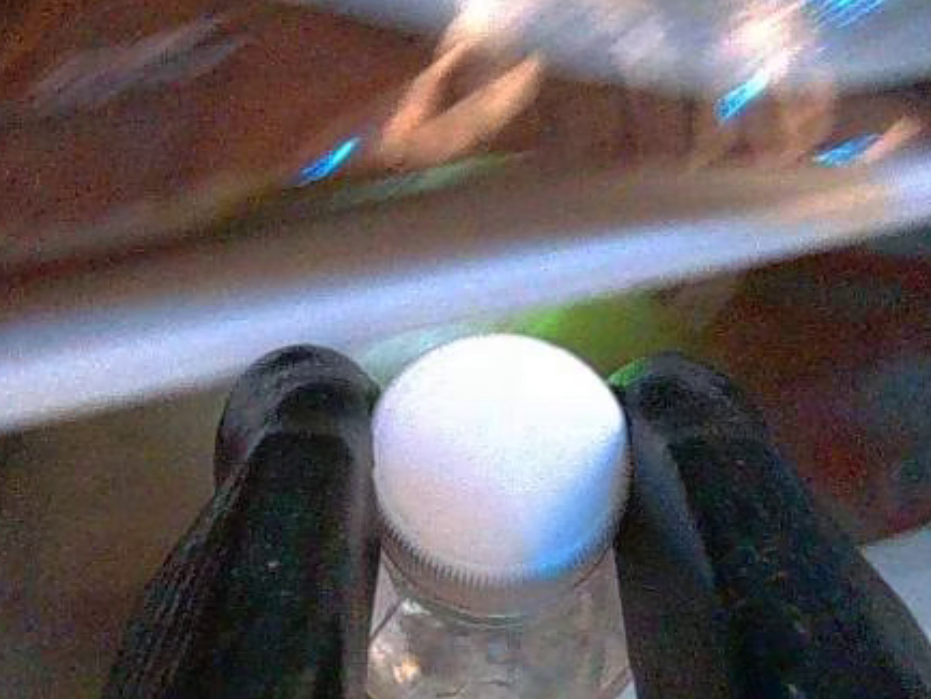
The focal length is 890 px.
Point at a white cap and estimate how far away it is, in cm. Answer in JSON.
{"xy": [497, 433], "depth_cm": 8.7}
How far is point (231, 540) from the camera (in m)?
0.07
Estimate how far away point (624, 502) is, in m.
0.09
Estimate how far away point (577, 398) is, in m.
0.09
